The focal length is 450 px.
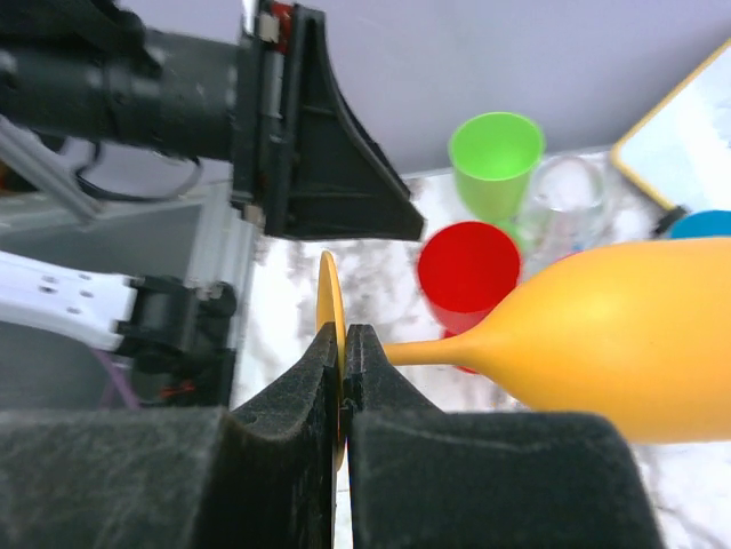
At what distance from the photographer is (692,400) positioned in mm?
143

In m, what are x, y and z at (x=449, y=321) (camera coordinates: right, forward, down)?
(0.065, 0.359, 0.036)

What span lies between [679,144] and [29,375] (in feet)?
2.807

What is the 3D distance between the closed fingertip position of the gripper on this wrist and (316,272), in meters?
0.436

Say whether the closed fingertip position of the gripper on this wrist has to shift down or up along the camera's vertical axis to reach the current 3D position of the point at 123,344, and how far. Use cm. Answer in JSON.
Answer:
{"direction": "down", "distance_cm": 4.6}

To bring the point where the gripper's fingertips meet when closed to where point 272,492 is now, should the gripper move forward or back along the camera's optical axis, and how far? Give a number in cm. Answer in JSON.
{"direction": "back", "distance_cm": 10.4}

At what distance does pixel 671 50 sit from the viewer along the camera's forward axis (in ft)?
1.646

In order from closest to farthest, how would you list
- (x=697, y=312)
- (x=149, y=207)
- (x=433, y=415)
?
1. (x=433, y=415)
2. (x=697, y=312)
3. (x=149, y=207)

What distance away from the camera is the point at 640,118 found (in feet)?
1.901

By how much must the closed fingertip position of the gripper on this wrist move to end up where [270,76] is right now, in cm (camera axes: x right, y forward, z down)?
(-3.4, 3.9, -10.2)

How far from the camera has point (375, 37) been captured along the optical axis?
0.490 metres

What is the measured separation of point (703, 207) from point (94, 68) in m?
0.548

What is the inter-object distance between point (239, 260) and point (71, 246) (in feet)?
1.010

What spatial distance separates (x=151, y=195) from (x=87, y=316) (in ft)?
1.252

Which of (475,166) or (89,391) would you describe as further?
(89,391)

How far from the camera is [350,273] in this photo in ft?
1.870

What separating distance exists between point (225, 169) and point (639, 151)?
0.558 m

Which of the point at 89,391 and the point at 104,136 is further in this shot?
the point at 89,391

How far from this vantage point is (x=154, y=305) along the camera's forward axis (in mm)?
435

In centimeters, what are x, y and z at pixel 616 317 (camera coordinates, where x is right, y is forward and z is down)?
(8.4, 15.1, 1.4)

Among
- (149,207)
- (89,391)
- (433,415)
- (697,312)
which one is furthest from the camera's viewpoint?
(149,207)

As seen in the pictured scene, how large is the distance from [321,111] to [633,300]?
0.143 metres

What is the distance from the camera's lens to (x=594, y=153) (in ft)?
1.909

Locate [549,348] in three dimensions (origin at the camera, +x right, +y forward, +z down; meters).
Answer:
(0.064, 0.156, 0.025)

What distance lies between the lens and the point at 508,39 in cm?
49.1

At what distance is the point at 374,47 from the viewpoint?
50.0cm
